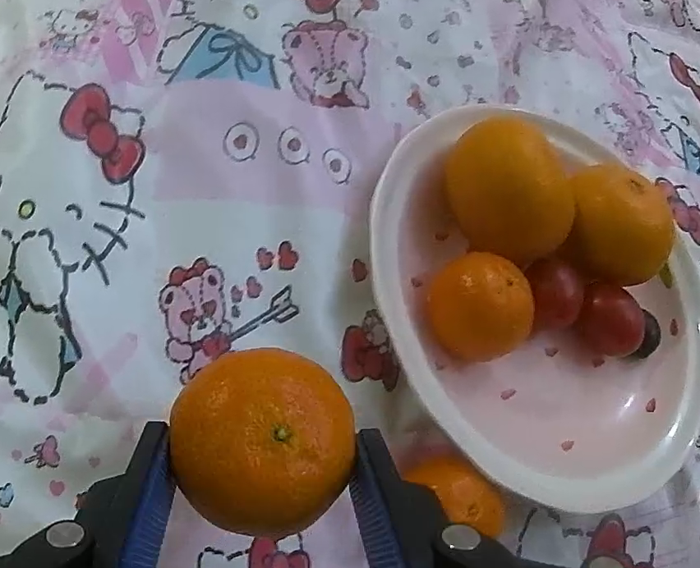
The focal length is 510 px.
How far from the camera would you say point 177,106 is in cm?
20.0

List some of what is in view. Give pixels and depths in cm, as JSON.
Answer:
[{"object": "white oval plate", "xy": [661, 435], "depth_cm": 19.9}, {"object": "round orange mandarin", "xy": [263, 441], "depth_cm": 9.6}, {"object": "pink-and-white fabric cloth", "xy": [60, 213], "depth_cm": 16.2}]

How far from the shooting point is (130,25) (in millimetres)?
207

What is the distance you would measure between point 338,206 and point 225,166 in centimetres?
4.9

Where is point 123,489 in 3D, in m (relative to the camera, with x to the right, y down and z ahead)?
(-0.041, 0.039, 0.082)

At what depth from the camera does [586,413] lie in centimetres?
21.3

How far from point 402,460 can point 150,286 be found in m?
0.115

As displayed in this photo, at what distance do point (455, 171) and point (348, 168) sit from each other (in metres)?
0.046

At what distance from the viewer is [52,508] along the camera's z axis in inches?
5.30

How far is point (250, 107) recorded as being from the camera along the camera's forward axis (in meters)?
0.210

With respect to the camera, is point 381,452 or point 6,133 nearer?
point 381,452

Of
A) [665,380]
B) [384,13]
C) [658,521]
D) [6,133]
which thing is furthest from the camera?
[384,13]

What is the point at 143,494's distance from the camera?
0.270ft

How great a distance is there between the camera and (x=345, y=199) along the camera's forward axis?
21.0 centimetres

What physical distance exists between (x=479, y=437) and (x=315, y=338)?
0.234 feet

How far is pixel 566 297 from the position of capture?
0.209 metres

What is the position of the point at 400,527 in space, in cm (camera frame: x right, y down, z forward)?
(1.0, 4.2, 8.2)

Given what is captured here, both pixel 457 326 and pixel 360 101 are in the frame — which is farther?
pixel 360 101
